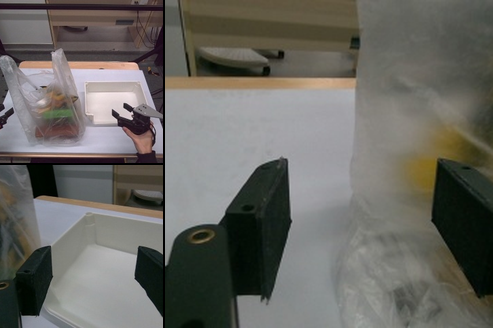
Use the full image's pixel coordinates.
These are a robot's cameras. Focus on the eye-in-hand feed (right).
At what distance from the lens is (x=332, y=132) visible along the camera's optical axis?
1.301ft

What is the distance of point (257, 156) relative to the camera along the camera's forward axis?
0.330 metres

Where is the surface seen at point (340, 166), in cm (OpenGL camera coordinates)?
(1.3, -0.2, -34.1)

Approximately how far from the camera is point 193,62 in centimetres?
131.5

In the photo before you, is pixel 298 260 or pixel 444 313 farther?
pixel 298 260

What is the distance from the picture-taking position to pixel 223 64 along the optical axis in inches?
73.85

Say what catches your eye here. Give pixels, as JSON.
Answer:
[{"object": "bag", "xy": [478, 103]}]

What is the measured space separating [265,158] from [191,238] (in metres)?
0.269

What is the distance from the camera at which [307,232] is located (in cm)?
25.9

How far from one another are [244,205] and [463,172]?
6.7 centimetres

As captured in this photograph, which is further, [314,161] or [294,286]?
[314,161]

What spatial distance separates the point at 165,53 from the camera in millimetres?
1242

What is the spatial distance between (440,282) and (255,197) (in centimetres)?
19.6

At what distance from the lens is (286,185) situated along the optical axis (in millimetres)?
96

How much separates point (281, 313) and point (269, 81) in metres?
0.407

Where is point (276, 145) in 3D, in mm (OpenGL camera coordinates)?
(-62, 22, -351)

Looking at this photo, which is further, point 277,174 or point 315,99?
point 315,99

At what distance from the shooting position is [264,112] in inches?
15.94
